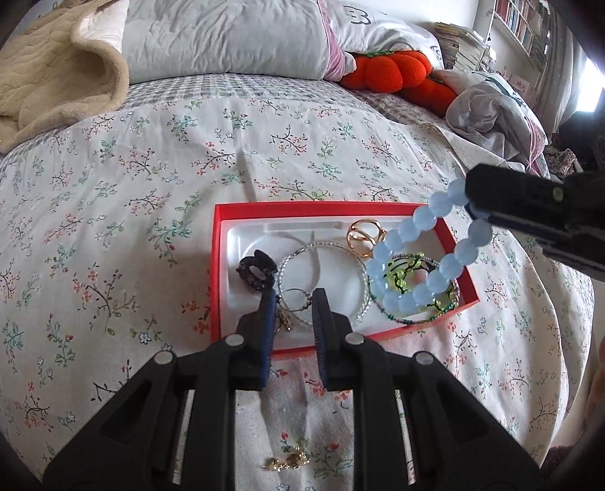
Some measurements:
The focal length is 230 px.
[request] Any idea how wide the dark hair clip at pixel [261, 261] is, in millimetres?
[reply] 23 mm
[request] Give me the range from the camera to the dark hair clip at pixel [261, 261].
1) 605 mm 2) 133 mm 3) 283 mm 4) 1291 mm
[reply] 2
[request] Of the floral bedspread at pixel [108, 201] and the red box at pixel [267, 208], which sits deeper in the scene?
1) the red box 2) the floral bedspread
[reply] 2
